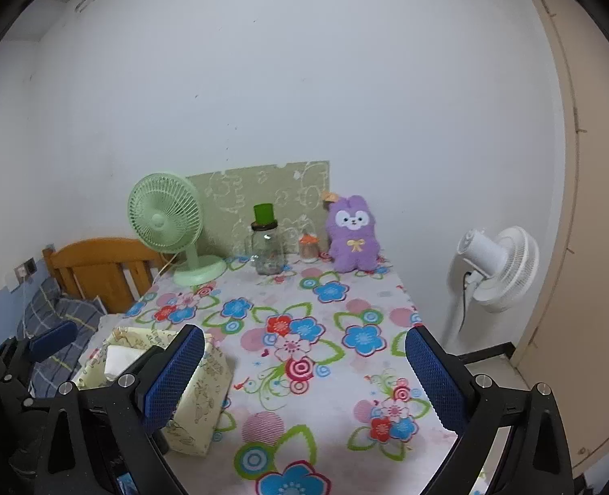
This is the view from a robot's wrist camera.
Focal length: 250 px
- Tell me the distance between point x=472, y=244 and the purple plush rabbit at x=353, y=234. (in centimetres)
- About 35.7 centimetres apart.
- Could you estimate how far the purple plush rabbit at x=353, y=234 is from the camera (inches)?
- Its depth is about 25.3 inches.
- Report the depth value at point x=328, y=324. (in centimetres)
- Estimated at 46.2 centimetres.
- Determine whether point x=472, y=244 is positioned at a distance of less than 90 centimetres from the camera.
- Yes.
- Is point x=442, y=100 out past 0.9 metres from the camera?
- No.
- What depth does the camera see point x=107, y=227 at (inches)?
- Approximately 30.5 inches.
